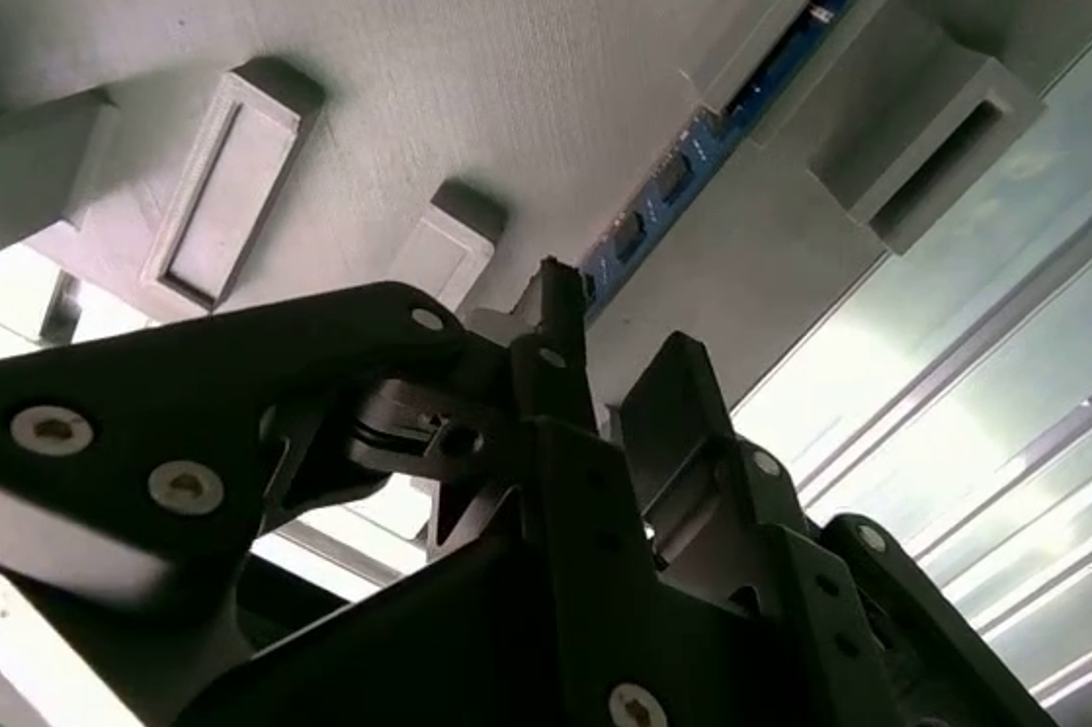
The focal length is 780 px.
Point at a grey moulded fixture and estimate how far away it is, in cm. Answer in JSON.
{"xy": [264, 106], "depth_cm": 15.6}
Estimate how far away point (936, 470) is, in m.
0.211
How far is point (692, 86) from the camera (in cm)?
15.9
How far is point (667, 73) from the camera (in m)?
0.158
